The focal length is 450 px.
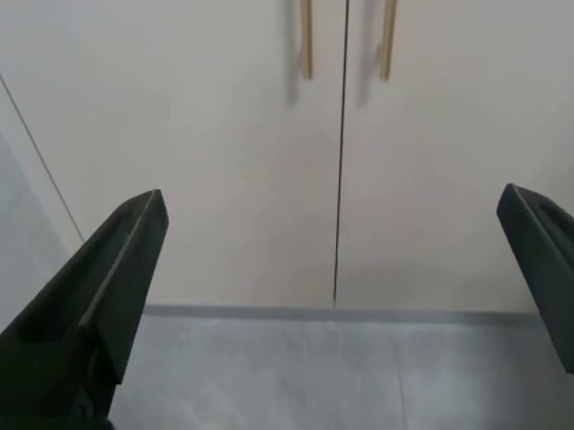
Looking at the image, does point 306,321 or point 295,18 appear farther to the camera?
point 306,321

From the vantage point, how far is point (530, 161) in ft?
1.729

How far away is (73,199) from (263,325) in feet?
1.328

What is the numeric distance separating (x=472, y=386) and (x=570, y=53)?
1.758 ft

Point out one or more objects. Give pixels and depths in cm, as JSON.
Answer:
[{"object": "white cabinet doors", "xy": [206, 148], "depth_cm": 54.9}]

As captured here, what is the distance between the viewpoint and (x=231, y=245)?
66.4 centimetres

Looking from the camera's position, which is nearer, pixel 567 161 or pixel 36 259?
pixel 567 161

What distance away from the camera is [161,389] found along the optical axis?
76.5 centimetres

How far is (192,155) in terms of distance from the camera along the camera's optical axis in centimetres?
55.6

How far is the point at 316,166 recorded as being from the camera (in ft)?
1.825

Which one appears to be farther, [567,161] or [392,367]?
[392,367]

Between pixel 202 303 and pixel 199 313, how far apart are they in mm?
107

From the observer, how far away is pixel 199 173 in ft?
1.886

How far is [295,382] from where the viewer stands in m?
0.763

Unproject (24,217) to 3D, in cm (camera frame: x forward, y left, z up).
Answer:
(59.7, 33.8, -0.4)

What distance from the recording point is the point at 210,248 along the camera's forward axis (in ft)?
2.191

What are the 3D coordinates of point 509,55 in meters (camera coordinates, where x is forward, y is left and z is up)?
(0.444, -0.221, 0.157)

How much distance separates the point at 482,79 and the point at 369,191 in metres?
0.185
